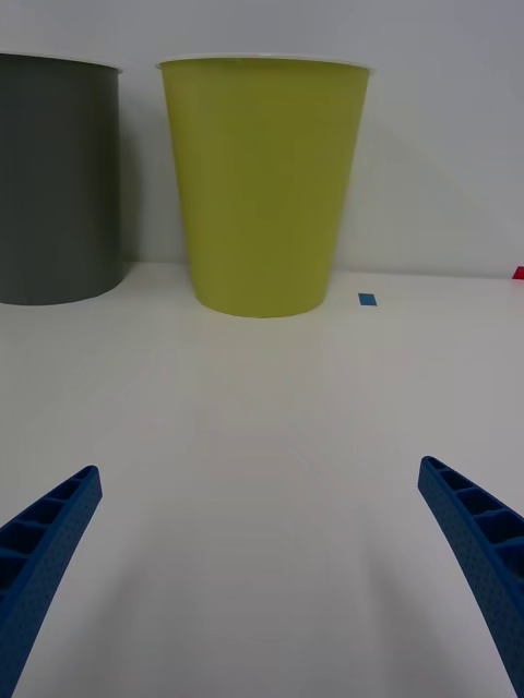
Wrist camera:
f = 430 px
quick q: the light green bin at pixel column 263, row 187 farther from cam than point column 147, row 98? True or false? -> false
please estimate depth for the gray bin at pixel column 55, row 180
Answer in m. -> 0.414
What's the camera depth reading for point column 241, row 227 (m)? -> 0.401
point column 141, row 317 further than 0.7 m from cam
True or false? -> false
